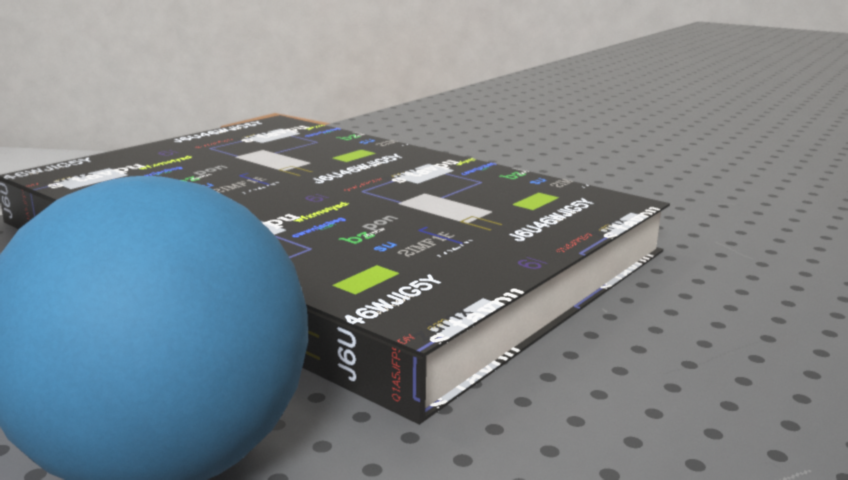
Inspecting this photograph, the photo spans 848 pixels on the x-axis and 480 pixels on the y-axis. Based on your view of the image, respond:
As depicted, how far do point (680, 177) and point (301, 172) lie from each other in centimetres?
16.5

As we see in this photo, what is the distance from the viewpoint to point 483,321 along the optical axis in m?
0.182

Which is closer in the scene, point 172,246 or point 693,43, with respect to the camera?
point 172,246

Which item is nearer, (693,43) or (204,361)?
(204,361)

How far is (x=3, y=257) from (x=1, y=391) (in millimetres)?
22

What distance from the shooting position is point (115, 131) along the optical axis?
289.7cm

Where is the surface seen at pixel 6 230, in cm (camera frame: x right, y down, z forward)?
(-14.2, -0.3, 26.8)

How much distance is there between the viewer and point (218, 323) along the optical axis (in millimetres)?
123

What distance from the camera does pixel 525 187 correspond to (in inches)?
10.52

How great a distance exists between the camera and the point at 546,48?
265.3 cm

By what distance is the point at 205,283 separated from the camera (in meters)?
0.123

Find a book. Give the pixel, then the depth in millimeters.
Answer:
[395,245], 217 millimeters

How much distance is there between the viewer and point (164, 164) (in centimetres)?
28.5

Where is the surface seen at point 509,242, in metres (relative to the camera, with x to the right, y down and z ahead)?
(0.024, 0.001, 0.220)

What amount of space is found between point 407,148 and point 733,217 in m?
0.126

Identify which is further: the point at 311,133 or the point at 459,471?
the point at 311,133

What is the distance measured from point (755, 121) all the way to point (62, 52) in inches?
112.06

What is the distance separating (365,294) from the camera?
0.615 feet
